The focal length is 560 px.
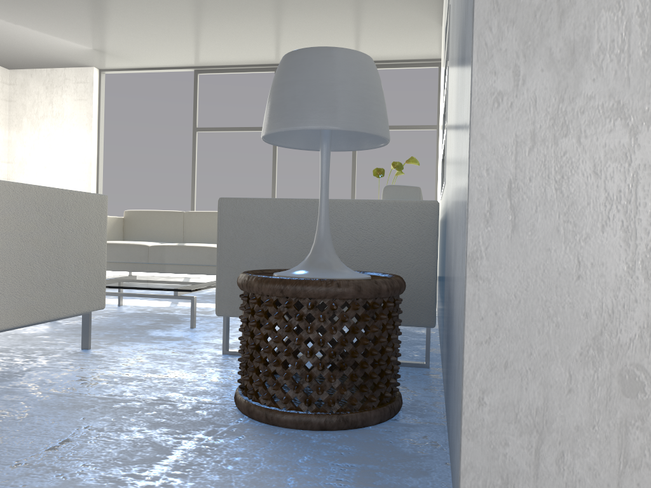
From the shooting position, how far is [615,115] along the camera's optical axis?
802mm

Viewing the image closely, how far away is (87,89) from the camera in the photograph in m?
7.01

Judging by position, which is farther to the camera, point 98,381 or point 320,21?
point 320,21

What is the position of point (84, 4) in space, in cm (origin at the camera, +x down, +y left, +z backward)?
(-216, 217, -509)

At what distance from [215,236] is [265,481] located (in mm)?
3907

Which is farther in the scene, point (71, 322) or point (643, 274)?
point (71, 322)

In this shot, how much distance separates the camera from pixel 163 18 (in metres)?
5.37

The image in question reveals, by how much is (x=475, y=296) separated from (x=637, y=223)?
0.25 m

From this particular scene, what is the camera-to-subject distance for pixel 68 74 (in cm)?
706

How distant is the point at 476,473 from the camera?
84cm

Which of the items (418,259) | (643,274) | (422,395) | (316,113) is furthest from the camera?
(418,259)

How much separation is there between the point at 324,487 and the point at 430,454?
0.92 feet

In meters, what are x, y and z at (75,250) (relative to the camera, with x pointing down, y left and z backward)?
(0.02, 0.87, -1.97)

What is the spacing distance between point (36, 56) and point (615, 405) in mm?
7395

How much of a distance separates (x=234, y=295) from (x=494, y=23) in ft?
4.78

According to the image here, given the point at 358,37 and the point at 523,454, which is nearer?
the point at 523,454

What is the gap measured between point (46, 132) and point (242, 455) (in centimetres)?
709

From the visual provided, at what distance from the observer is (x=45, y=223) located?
1811mm

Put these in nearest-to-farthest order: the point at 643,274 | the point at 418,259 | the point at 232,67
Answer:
the point at 643,274 < the point at 418,259 < the point at 232,67

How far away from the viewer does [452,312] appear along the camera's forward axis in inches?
49.5

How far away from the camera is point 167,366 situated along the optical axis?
6.27 ft

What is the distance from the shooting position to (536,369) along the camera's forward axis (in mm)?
823

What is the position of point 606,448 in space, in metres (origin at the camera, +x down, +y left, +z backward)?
(0.29, -0.40, -0.81)
